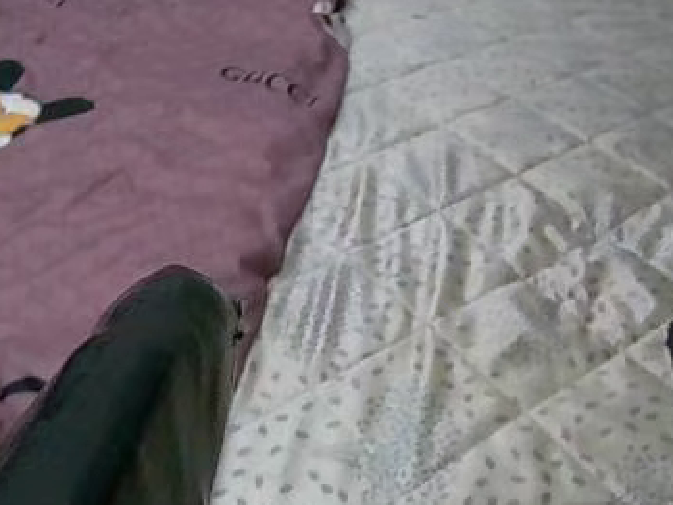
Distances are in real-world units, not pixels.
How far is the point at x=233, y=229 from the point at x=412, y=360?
About 162 millimetres.
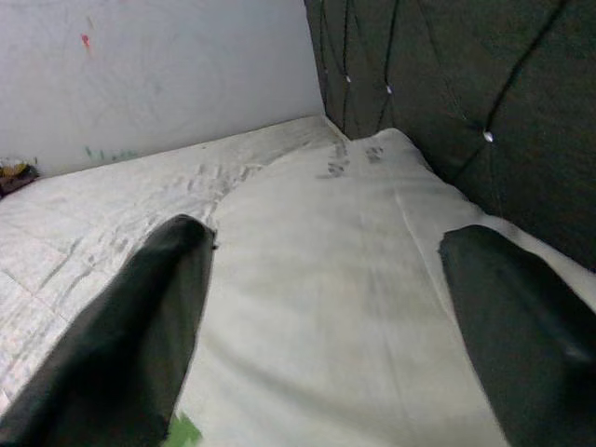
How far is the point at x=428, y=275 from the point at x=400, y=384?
About 79 millimetres.
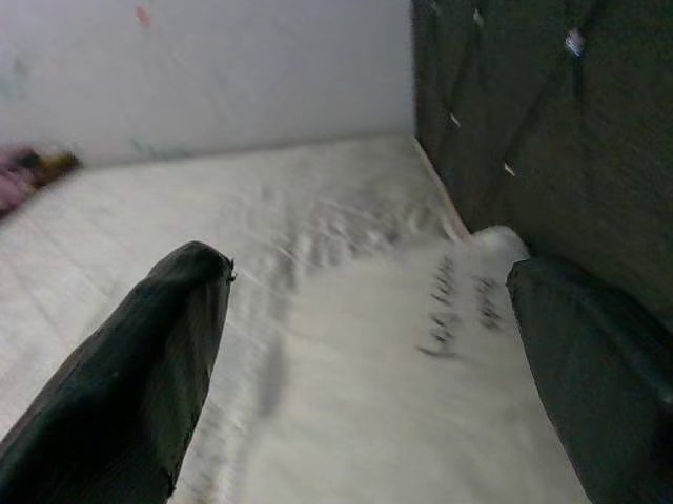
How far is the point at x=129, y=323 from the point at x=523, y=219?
About 537 millimetres.
